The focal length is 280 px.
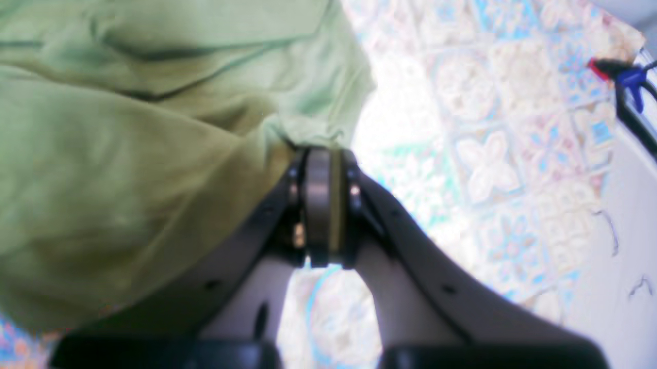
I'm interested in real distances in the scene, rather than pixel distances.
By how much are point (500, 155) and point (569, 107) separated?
0.434ft

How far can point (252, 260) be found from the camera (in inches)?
2.59

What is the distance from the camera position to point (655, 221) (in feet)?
1.176

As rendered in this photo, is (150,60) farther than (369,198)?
Yes

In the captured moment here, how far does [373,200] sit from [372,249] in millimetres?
15

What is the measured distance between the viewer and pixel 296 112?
21.5 cm

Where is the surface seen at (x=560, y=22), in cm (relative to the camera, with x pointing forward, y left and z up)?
(35.4, -29.5, 20.8)

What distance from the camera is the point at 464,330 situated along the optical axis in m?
0.047

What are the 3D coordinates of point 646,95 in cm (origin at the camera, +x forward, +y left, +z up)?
(38.1, -44.1, 12.4)

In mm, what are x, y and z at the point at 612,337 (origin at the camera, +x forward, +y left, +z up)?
(309, -317, -172)

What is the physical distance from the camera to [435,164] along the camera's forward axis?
0.892ft

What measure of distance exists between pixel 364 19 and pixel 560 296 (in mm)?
348

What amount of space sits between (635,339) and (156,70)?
1.827 feet

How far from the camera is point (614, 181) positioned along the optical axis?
343 mm

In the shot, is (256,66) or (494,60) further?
(494,60)

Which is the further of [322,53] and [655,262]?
[655,262]

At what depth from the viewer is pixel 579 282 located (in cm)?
30.4

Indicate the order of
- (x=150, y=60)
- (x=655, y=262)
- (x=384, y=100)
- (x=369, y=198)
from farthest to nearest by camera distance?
(x=655, y=262) → (x=384, y=100) → (x=150, y=60) → (x=369, y=198)

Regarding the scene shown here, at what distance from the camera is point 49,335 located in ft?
0.520

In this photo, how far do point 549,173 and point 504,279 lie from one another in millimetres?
134

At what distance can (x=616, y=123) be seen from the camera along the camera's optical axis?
0.358 metres

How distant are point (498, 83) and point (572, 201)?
0.518ft

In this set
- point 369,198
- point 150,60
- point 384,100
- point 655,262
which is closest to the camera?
point 369,198
